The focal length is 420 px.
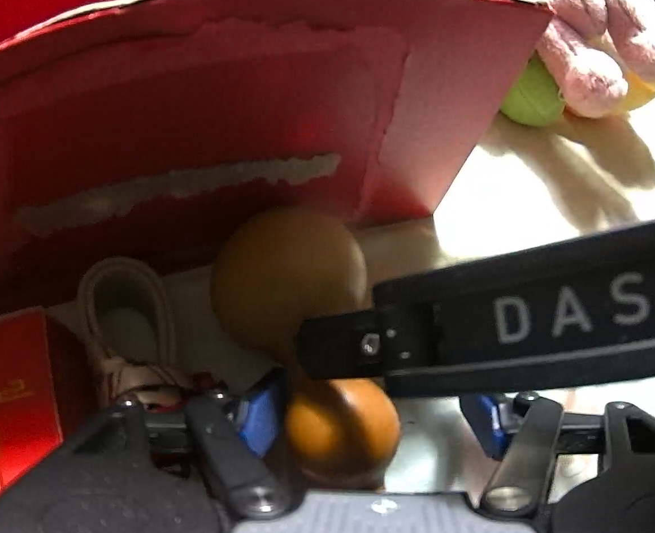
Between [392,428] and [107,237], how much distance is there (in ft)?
0.39

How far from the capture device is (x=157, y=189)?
0.13 m

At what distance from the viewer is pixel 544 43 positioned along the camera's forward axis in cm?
21.0

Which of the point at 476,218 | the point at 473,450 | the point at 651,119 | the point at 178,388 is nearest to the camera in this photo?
the point at 178,388

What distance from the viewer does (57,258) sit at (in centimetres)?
13.9

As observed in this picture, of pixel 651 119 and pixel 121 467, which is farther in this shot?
pixel 651 119

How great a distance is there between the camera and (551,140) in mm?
270

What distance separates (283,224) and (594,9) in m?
0.23

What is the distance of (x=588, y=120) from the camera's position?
29.6 cm

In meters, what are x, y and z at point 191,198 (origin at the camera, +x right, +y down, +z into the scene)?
(-0.048, -0.024, 0.141)

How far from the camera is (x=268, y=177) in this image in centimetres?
14.7

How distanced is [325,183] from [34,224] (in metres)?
0.11

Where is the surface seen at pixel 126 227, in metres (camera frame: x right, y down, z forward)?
(-0.074, -0.014, 0.141)

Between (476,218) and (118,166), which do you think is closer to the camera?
(118,166)

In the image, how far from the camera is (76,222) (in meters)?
0.13

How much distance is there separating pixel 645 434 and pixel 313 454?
0.09 metres

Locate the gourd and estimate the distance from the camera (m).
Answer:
[341, 430], 0.115 m

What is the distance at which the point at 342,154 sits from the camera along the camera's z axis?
0.15m
